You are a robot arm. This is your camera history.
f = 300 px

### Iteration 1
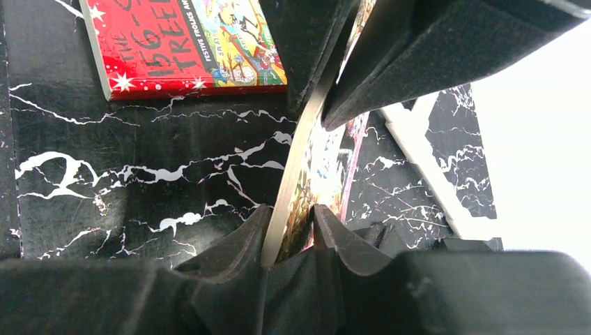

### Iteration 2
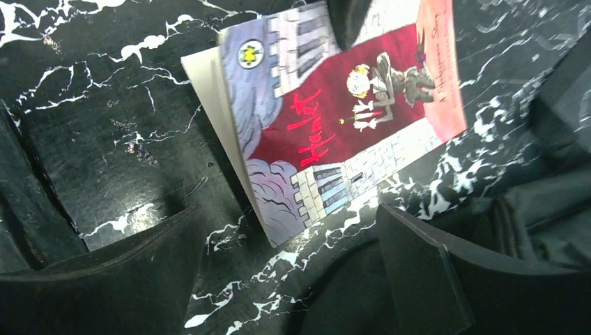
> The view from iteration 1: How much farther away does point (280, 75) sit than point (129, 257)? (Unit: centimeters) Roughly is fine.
It's 8 centimetres farther away.

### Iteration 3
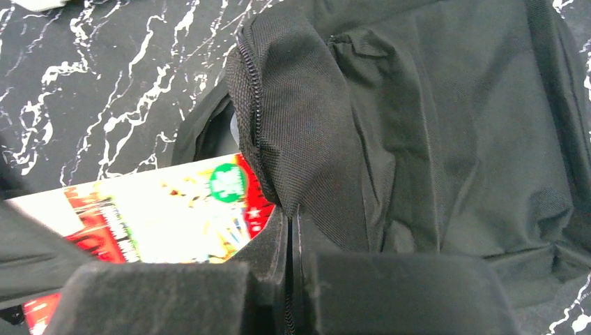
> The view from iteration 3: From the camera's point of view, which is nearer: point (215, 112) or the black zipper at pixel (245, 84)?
The black zipper at pixel (245, 84), by the look of it.
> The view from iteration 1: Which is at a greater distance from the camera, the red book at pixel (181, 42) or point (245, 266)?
The red book at pixel (181, 42), it's more distant.
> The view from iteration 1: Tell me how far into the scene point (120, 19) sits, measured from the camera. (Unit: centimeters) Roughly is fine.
Approximately 19 centimetres.
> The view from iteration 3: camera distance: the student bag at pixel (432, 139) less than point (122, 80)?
yes
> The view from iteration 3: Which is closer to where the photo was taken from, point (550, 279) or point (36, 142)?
Point (550, 279) is closest.
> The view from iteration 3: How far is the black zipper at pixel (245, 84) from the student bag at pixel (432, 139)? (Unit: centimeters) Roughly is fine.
~24 centimetres
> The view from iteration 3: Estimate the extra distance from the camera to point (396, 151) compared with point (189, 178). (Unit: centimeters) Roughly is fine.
Point (396, 151) is farther by 10 centimetres.
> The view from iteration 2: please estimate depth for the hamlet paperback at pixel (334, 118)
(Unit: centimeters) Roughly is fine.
Close to 20 centimetres.
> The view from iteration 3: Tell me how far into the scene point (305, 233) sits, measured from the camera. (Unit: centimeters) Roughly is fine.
It's roughly 10 centimetres from the lens.
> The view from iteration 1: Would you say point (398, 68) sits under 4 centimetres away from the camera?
no
